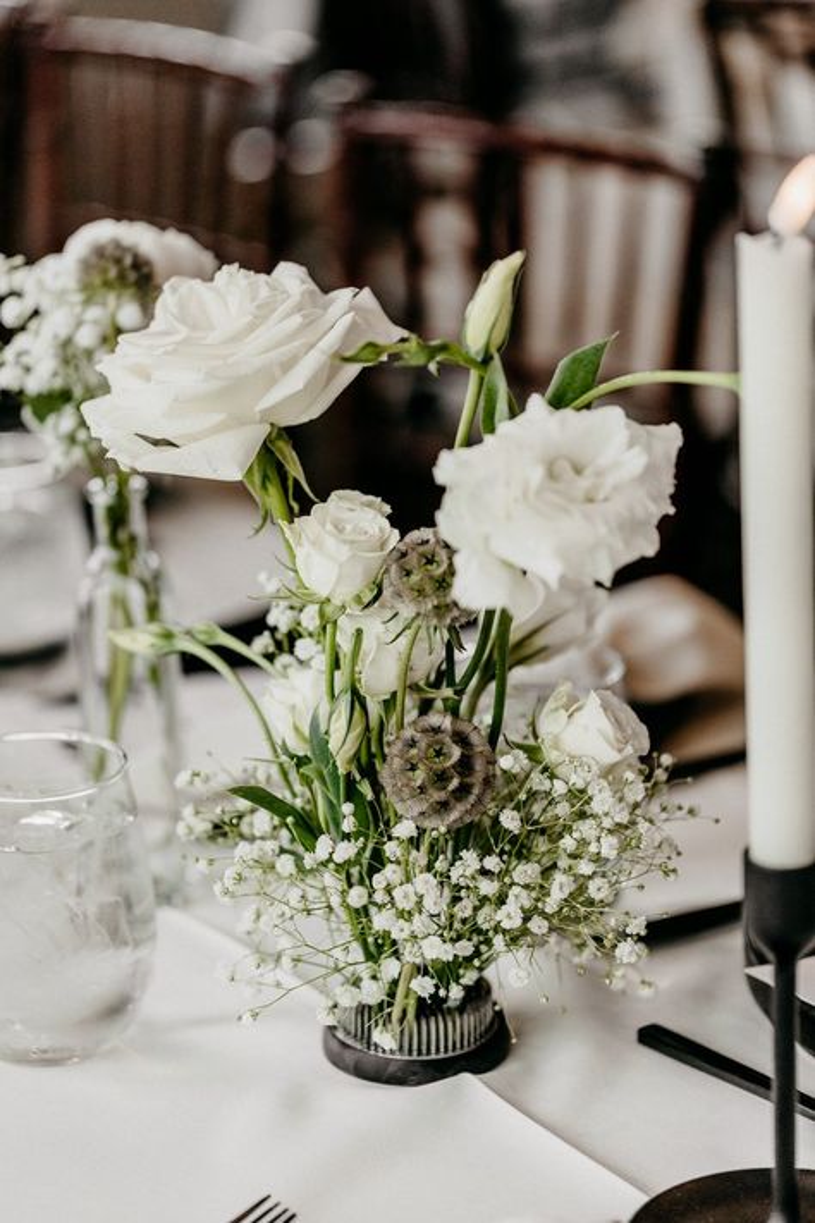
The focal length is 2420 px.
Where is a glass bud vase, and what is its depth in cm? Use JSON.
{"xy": [124, 675], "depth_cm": 111.5}
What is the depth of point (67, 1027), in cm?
90.9
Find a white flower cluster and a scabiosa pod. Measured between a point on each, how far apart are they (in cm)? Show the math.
White flower cluster: pixel (451, 888), depth ≈ 85.4 cm
Scabiosa pod: pixel (439, 771), depth ≈ 81.8 cm
Offset across the image ≈ 4.4 cm
Depth offset = 85.4 − 81.8 = 3.6 cm
Straight-line distance = √(offset across the image² + depth offset²) = √(4.4² + 3.6²) = 5.7 cm
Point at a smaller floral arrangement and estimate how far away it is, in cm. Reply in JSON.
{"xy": [408, 652], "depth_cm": 82.3}
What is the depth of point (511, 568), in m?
0.749
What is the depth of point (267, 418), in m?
0.809
